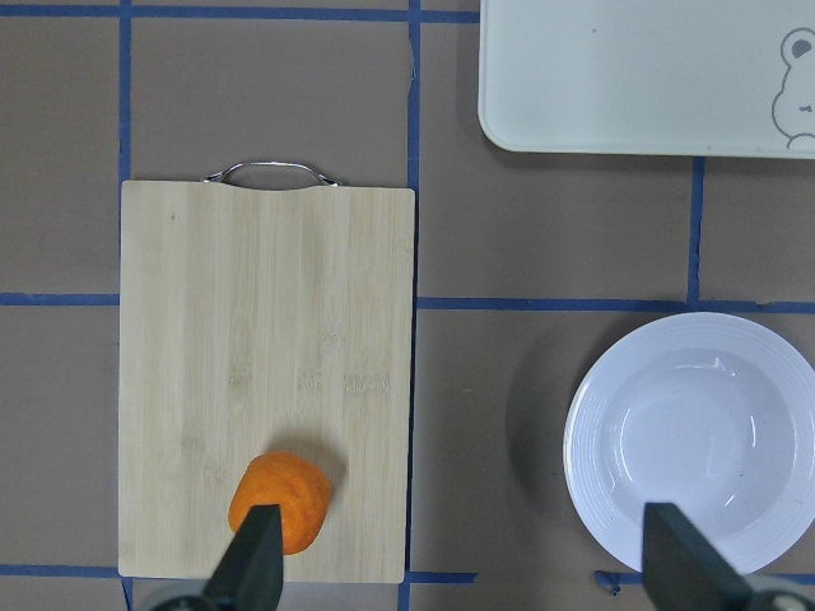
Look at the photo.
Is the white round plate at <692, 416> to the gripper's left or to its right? right
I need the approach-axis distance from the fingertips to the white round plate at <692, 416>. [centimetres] ~33.7 cm
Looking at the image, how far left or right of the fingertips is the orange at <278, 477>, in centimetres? left 11.4 cm
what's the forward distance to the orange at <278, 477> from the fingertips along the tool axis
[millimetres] ~279 mm
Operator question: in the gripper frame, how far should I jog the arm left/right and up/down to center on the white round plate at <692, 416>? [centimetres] right 22.8 cm, down 7.2 cm
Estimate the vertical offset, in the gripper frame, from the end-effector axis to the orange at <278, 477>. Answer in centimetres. down 10.2 cm
